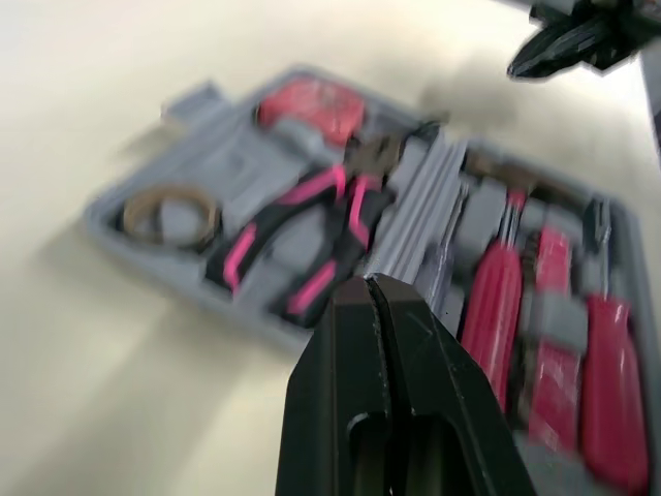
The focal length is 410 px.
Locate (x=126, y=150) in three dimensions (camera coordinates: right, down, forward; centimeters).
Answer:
(-10.8, -5.1, 20.7)

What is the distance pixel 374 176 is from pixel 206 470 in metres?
0.15

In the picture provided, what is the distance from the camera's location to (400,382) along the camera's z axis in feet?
0.20

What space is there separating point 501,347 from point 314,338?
0.11 m

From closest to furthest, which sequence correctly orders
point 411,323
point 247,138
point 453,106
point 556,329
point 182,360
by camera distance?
1. point 411,323
2. point 182,360
3. point 556,329
4. point 247,138
5. point 453,106

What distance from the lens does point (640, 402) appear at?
15.4 centimetres

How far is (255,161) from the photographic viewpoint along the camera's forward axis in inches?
8.03

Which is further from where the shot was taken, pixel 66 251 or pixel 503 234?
pixel 503 234

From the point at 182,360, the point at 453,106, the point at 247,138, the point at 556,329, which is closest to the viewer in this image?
the point at 182,360

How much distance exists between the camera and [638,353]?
0.565 ft

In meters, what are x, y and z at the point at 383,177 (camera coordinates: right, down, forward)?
(0.025, -0.038, 0.214)

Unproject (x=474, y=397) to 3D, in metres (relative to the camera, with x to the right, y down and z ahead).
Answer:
(0.021, 0.022, 0.060)

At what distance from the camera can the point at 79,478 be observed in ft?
0.37

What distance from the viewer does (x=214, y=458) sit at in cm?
12.3

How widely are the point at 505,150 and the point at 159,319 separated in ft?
0.75

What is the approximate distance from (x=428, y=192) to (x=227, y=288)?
0.12 metres

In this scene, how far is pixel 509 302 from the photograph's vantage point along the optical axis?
0.567 ft

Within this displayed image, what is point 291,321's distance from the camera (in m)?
0.15

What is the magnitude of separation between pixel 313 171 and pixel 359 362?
0.512 ft

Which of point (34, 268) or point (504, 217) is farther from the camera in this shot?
point (504, 217)

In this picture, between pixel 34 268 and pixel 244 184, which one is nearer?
pixel 34 268

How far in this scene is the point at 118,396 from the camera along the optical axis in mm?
128

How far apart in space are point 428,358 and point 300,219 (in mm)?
126
